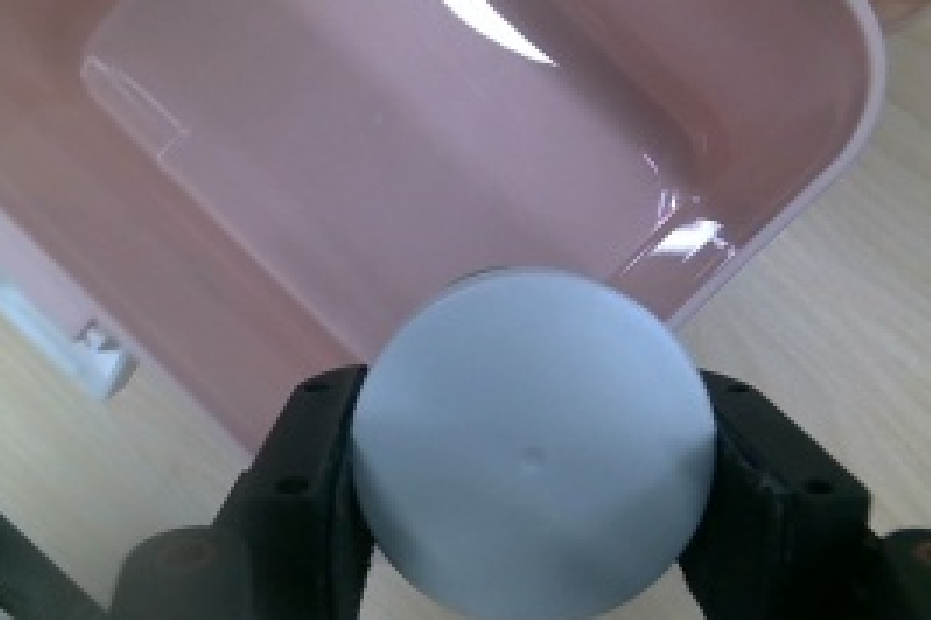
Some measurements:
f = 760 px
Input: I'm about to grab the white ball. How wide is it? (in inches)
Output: 1.6
